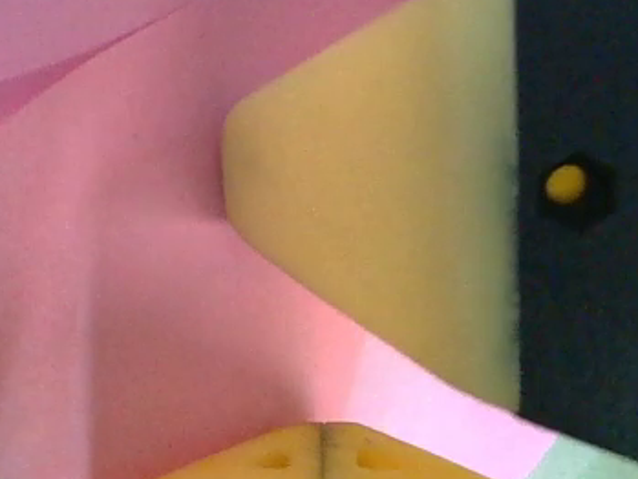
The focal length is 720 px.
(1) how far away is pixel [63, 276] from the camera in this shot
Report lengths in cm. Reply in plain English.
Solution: Pixel [63, 276] has a depth from the camera of 7.3 centimetres.
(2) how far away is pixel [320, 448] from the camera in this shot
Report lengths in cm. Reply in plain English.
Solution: Pixel [320, 448] has a depth from the camera of 8.3 centimetres.
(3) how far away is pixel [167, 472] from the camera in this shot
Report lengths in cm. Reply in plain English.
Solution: Pixel [167, 472] has a depth from the camera of 8.5 centimetres.
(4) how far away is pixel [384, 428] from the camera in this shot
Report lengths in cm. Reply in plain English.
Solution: Pixel [384, 428] has a depth from the camera of 10.9 centimetres.
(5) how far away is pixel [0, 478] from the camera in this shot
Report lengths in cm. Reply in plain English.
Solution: Pixel [0, 478] has a depth from the camera of 7.2 centimetres.
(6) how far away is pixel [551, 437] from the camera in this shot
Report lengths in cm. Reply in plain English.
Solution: Pixel [551, 437] has a depth from the camera of 14.3 centimetres.
